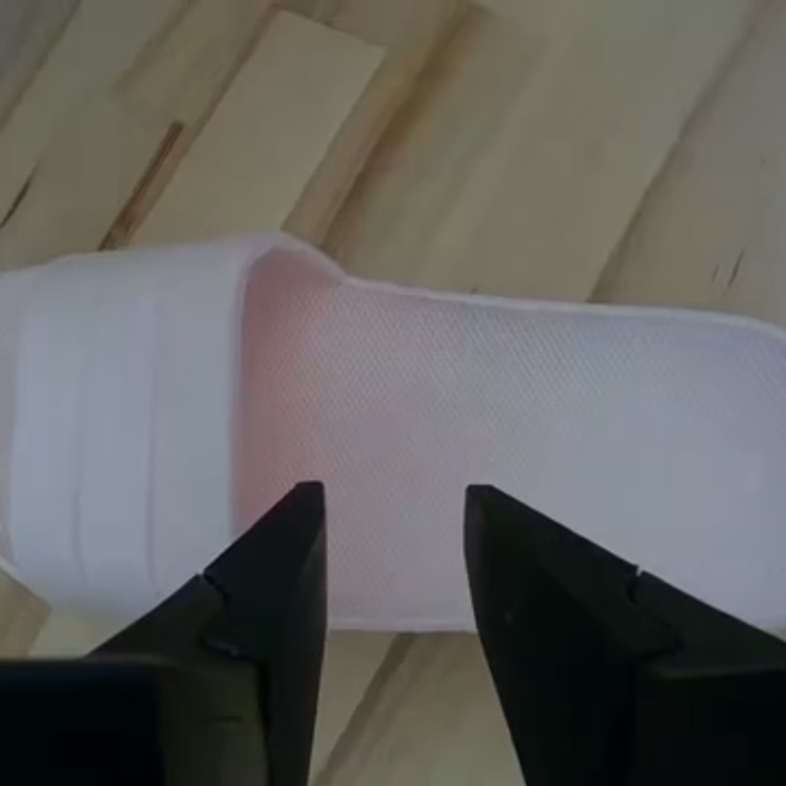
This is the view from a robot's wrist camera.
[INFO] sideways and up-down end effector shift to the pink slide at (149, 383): 2.0 inches left, 0.2 inches up
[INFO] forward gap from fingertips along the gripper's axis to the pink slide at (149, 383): 2.0 inches
